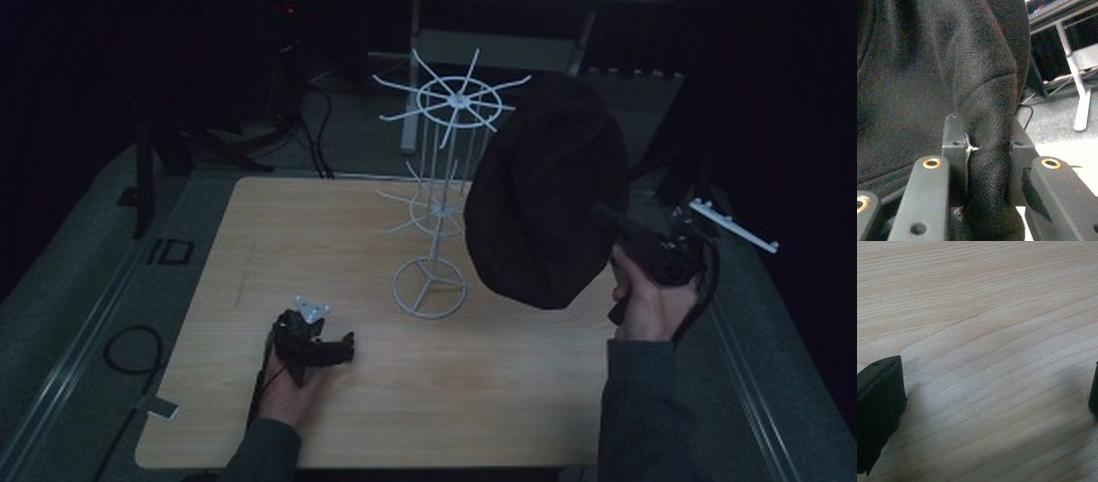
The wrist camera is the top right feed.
If you measured straight from the metal frame leg near 1078,85 to the spot at pixel 1038,46 with a ruler, what would you get in meters?
=> 0.50 meters.
If you measured straight from the spot at pixel 956,163 to the spot at pixel 1043,52 with a ruler, what would you get in meters?
=> 2.04 meters.
If you measured straight from the spot at pixel 954,166 to the spot at pixel 1057,118 with a ruler, what would you get in meters?
=> 1.73 meters.
